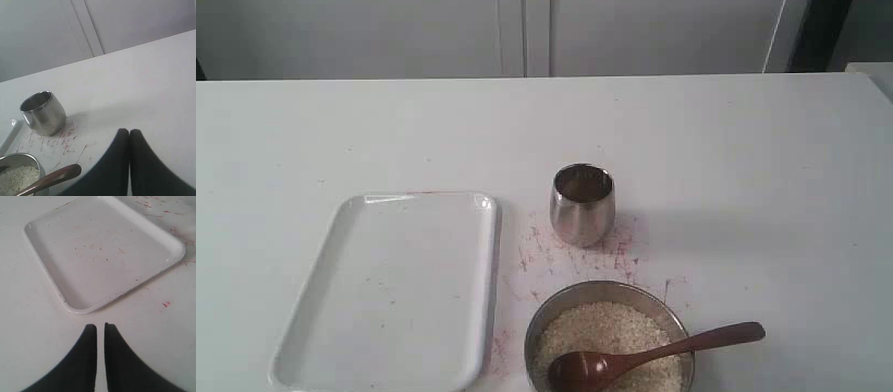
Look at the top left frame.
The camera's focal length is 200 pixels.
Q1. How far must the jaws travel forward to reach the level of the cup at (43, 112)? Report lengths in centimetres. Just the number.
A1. 25.4

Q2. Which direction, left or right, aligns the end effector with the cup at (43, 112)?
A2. left

